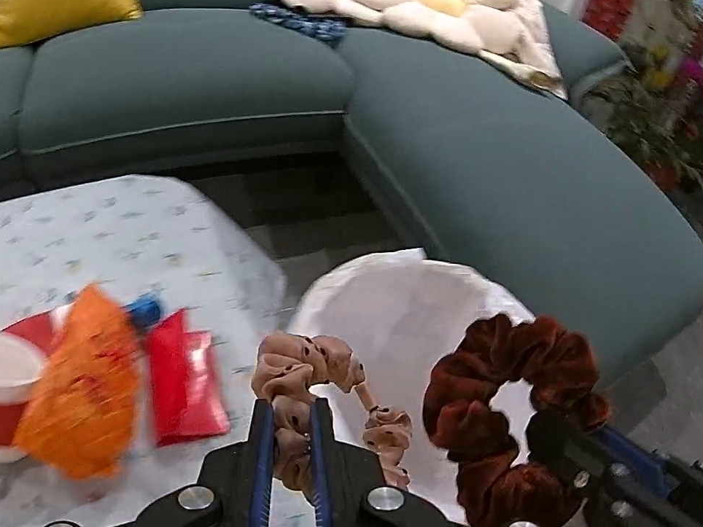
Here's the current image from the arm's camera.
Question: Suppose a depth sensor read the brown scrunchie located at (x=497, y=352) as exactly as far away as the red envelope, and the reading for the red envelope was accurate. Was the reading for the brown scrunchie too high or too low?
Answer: Too high.

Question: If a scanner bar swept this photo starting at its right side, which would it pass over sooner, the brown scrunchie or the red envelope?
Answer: The brown scrunchie.

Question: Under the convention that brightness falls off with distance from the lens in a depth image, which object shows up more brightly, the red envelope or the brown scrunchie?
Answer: The brown scrunchie.

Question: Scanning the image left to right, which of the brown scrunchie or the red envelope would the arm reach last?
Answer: The brown scrunchie.

